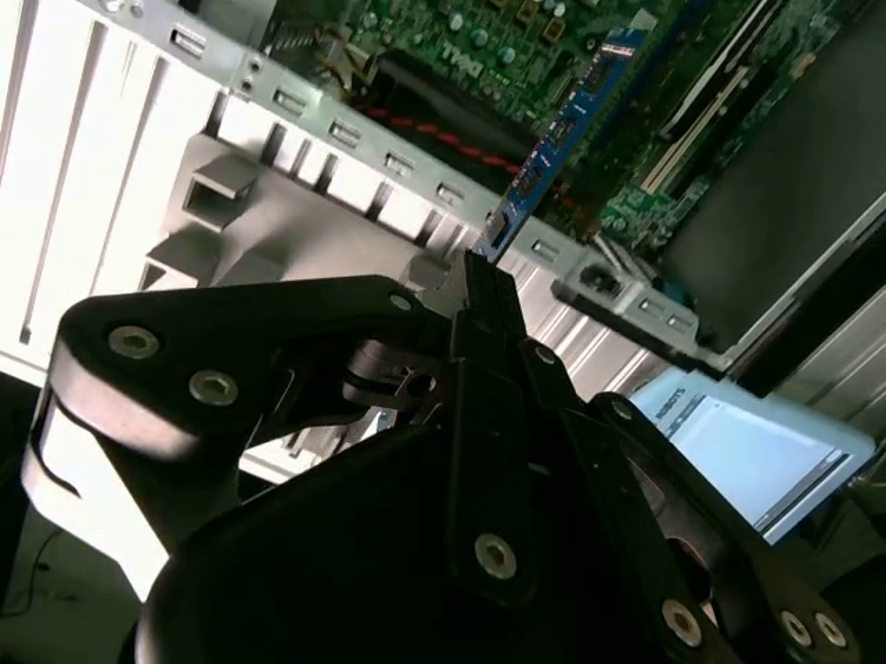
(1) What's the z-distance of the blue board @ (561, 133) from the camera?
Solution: 6.6 inches
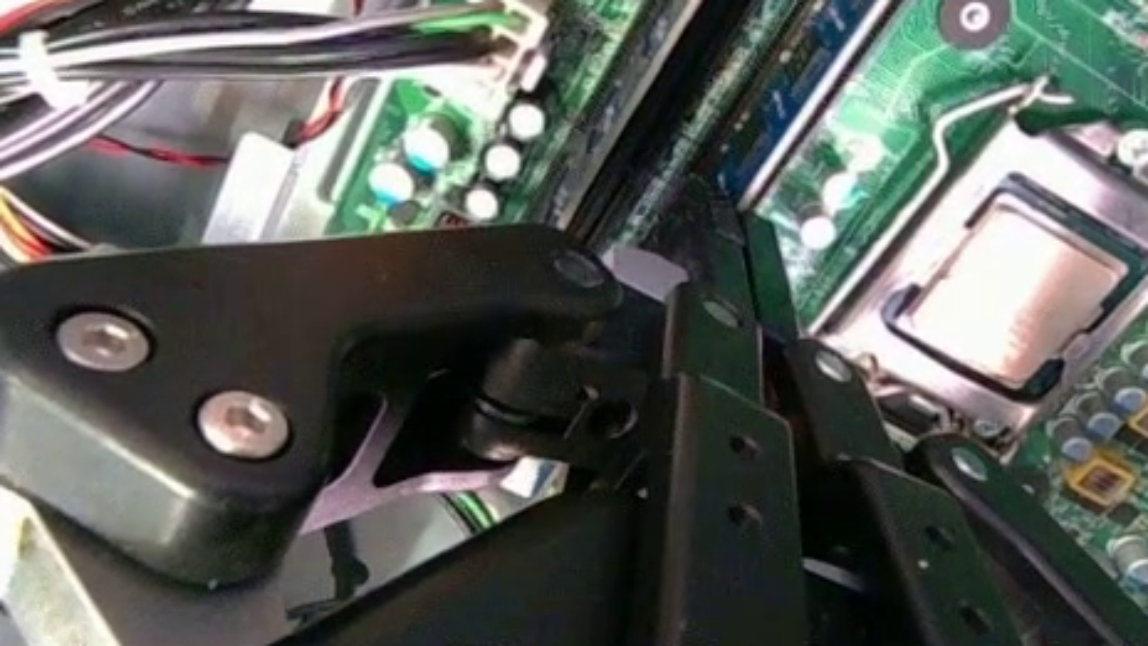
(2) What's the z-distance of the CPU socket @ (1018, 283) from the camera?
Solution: 7.1 inches
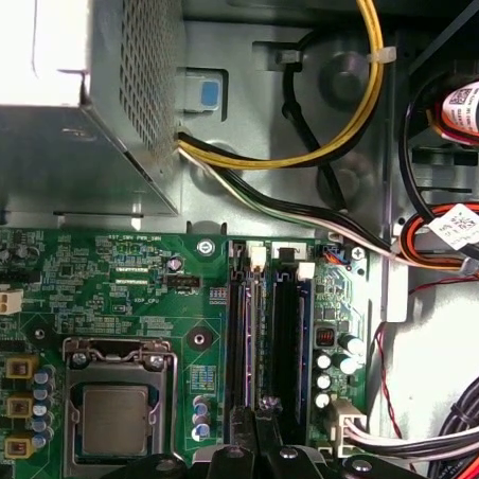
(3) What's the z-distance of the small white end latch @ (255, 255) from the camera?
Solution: 7.6 inches
